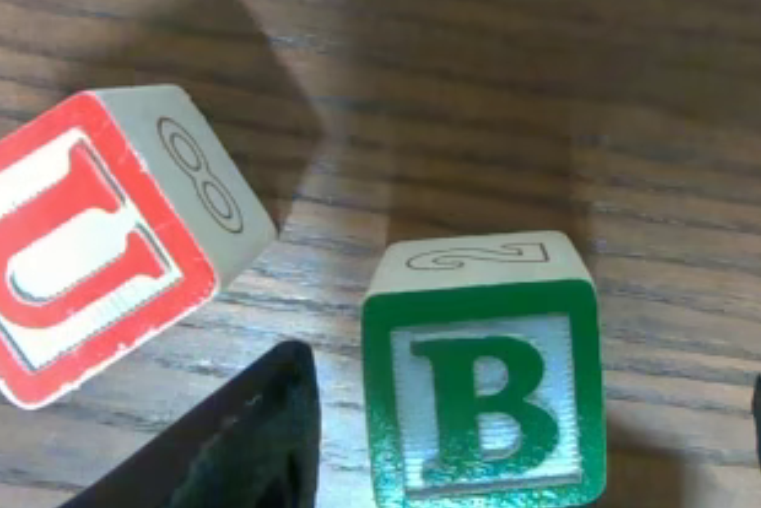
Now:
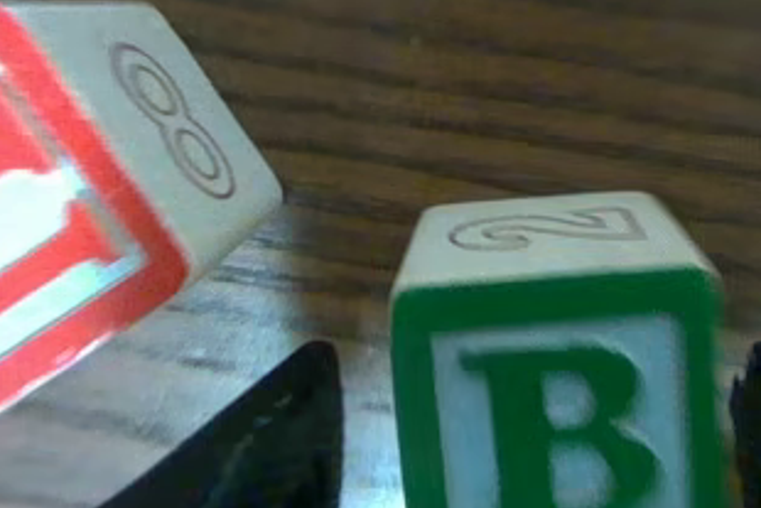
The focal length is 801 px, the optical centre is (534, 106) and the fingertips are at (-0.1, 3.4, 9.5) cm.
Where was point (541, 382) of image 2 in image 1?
[472, 364]
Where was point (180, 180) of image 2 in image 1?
[207, 218]
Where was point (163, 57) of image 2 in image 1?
[190, 127]
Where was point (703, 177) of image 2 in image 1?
[608, 221]
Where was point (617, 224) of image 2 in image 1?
[532, 253]
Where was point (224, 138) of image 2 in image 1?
[234, 188]
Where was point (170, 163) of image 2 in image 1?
[200, 205]
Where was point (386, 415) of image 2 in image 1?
[355, 410]
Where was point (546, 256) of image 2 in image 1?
[477, 274]
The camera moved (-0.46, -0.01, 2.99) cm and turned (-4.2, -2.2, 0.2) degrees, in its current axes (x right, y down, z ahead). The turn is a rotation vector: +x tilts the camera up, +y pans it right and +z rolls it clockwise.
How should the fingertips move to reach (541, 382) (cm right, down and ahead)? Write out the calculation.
Same point in image 1: (472, 364)
Lens distortion: small
Corrected for the turn = (472, 364) rotated by (4.2, 2.2, -0.2) degrees = (505, 300)
Parallax in y = 300 - 382 = -82 px
Pixels from centre = 300 - 106 = 194 px
Depth = (focal length × move down - pixels from centre × move ahead) / parallax = (801 × (-0.01) - 194 × 2.99) / (-82) = (-8.01 - 580.06) / (-82) = -588.07 / (-82) = 7.2 cm
Right of the camera = (x - centre x) × depth / focal length = (541 - 534) × 7.2 / 801 = 0.1 cm
Down from the camera = (y - centre y) × depth / focal length = (382 - 106) × 7.2 / 801 = 2.5 cm
From the fingertips = (right, down, depth) - fingertips = (0.1, 2.5, 7.2) - (-0.1, 3.4, 9.5) = (0.2, -0.9, -2.3) cm
Between the fingers? no
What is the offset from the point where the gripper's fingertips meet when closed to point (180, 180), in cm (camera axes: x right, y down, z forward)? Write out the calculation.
Same point in image 1: (207, 218)
Lens distortion: small
Corrected for the turn = (207, 218) rotated by (4.2, 2.2, -0.2) degrees = (245, 158)
Parallax in x = 245 - 180 = 65 px
Pixels from centre = 245 - 534 = -289 px
Depth = (focal length × move right - pixels from centre × move ahead) / parallax = (801 × (-0.46) - (-289) × 2.99) / 65 = (-368.46 - (-864.11)) / 65 = 495.65 / 65 = 7.6 cm
Right of the camera = (x - centre x) × depth / focal length = (180 - 534) × 7.6 / 801 = -3.4 cm
Down from the camera = (y - centre y) × depth / focal length = (180 - 106) × 7.6 / 801 = 0.7 cm
From the fingertips = (right, down, depth) - fingertips = (-3.4, 0.7, 7.6) - (-0.1, 3.4, 9.5) = (-3.3, -2.7, -1.9) cm
Between the fingers? no
